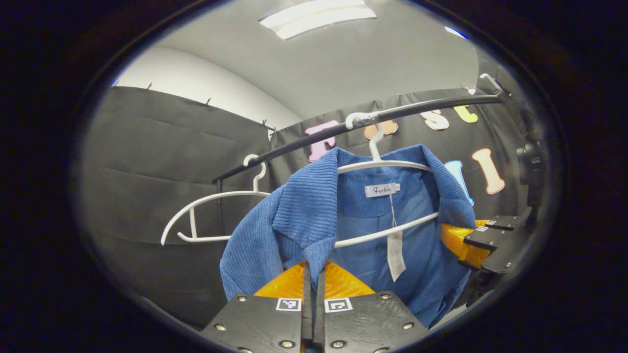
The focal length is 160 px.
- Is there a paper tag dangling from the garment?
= Yes, a pale one.
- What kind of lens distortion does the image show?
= Fisheye distortion with dark edges.
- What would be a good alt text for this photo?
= Robot grippers hold a blue corduroy jacket on a white hanger, in front of a black backdrop with colorful letters.
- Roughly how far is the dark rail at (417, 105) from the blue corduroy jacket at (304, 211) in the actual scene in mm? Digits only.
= 228
